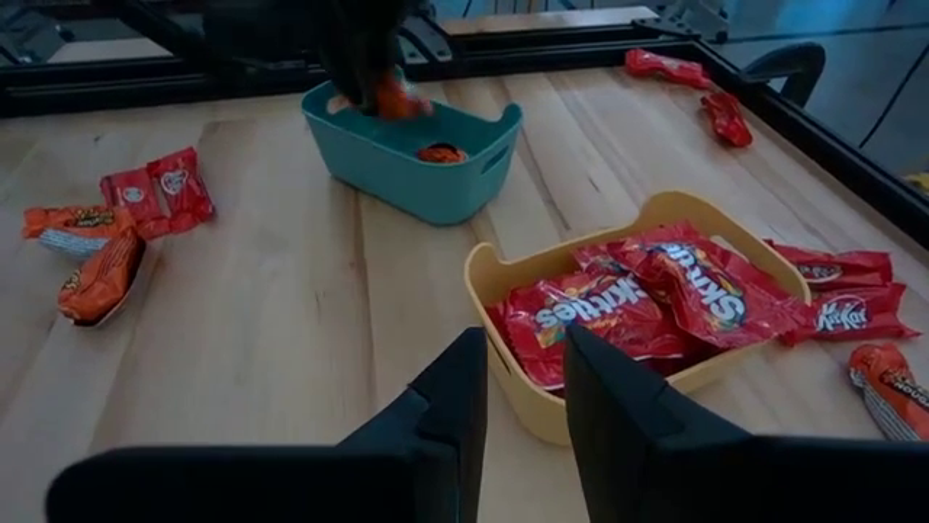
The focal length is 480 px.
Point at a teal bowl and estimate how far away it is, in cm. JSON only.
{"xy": [414, 160], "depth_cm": 30.3}
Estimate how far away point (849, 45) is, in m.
2.797
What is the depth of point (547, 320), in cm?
21.2
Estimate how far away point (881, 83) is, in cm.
244.7
